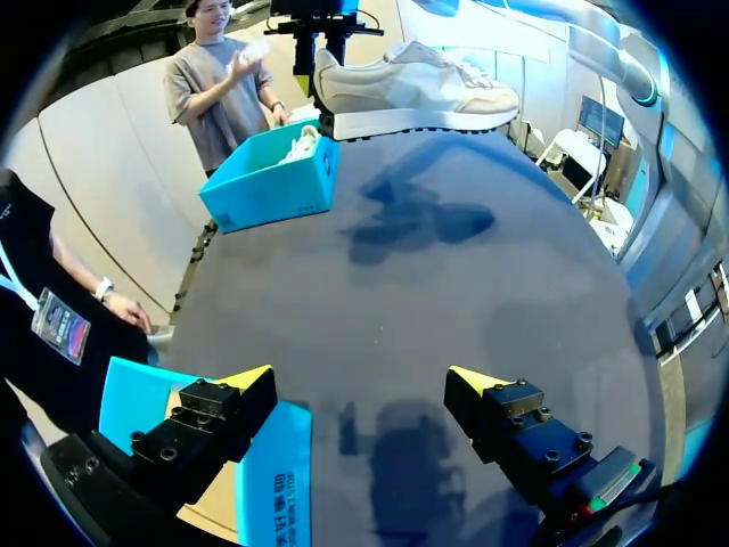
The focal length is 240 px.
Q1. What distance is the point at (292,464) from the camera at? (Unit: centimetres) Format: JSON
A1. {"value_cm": 19.0}

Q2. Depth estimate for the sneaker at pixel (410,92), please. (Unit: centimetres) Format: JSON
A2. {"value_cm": 20.0}

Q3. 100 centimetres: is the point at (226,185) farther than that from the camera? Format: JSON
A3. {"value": false}

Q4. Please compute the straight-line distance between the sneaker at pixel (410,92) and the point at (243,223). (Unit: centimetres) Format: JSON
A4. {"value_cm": 48.7}

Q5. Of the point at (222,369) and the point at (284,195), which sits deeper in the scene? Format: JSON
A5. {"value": "point at (284,195)"}

